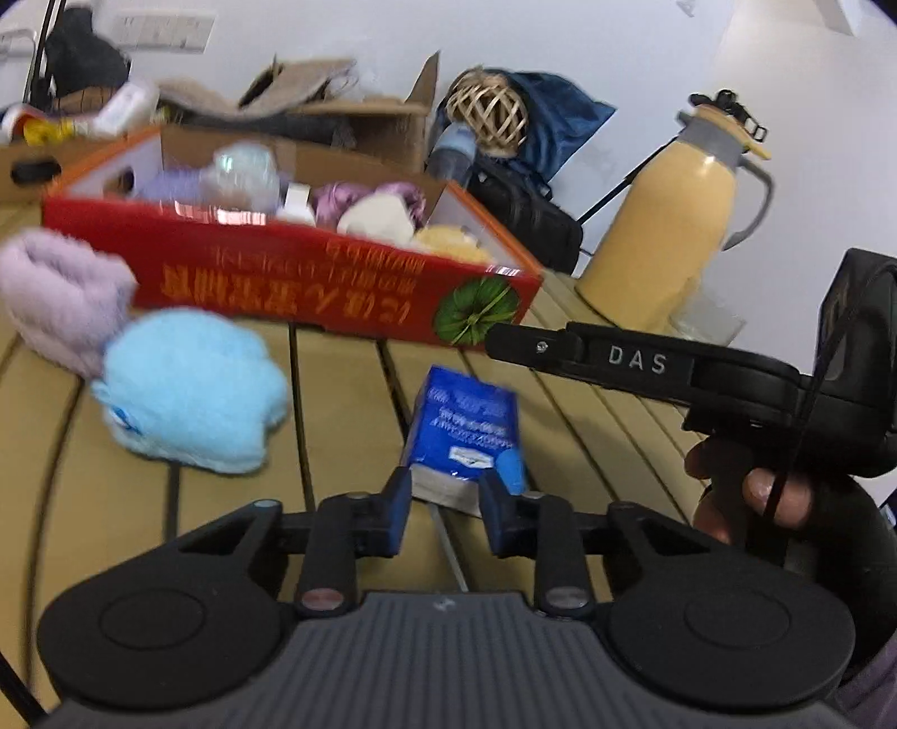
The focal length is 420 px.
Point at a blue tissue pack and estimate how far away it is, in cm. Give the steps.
Location: (463, 427)
Opposite edges: (410, 428), (524, 459)
Apparent size = sqrt((524 - 410)**2 + (459 - 428)**2) = 118 px
True size ~ 5.4 cm
Depth = focal length * true size / apparent size = 420 * 5.4 / 118 = 19.2 cm
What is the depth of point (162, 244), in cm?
17.6
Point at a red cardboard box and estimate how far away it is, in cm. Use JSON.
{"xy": [292, 281], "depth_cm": 21.9}
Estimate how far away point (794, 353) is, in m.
1.244
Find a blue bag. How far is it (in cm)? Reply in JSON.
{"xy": [555, 118], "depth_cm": 76.3}
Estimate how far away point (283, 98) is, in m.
0.433
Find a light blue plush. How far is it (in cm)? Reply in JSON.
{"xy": [191, 387], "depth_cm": 13.9}
